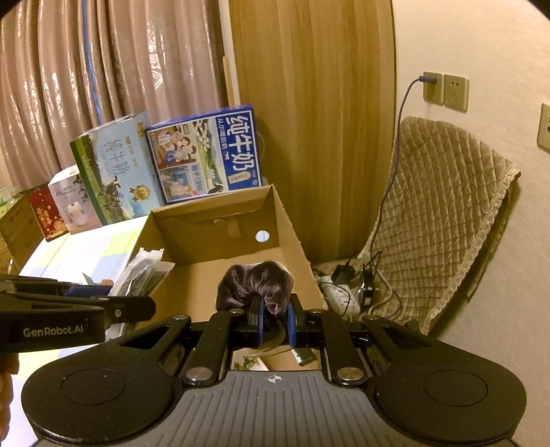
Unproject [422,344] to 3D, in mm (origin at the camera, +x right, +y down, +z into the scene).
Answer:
(45, 33, 65)

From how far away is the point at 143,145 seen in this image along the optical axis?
54.0 cm

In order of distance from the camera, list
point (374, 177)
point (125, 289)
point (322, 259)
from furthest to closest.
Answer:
point (322, 259) > point (374, 177) > point (125, 289)

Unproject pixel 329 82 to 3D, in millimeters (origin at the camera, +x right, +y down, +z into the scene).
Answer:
(157, -445, 630)

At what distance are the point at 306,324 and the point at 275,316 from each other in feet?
0.100

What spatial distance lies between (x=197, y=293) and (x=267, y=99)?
533 millimetres

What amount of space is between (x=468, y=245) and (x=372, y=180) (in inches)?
18.50

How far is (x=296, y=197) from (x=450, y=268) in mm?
515

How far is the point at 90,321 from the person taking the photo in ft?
0.333

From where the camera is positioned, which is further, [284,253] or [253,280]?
[284,253]

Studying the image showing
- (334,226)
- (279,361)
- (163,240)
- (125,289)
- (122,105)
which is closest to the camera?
(125,289)

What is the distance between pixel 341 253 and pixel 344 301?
354 mm

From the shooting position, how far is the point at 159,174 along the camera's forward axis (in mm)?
620

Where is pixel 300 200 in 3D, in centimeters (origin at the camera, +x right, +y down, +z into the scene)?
(8.4, -12.1, 83.9)

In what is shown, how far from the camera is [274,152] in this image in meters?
0.728

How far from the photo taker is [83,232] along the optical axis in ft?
2.012

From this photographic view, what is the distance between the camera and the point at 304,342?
9.2 centimetres

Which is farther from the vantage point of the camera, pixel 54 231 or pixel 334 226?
pixel 334 226

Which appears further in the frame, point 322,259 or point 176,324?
point 322,259

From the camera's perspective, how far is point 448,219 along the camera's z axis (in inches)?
20.12

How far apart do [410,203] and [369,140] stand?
0.254 meters

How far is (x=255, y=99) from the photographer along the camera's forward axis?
0.626 meters

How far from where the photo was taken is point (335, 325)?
0.083m
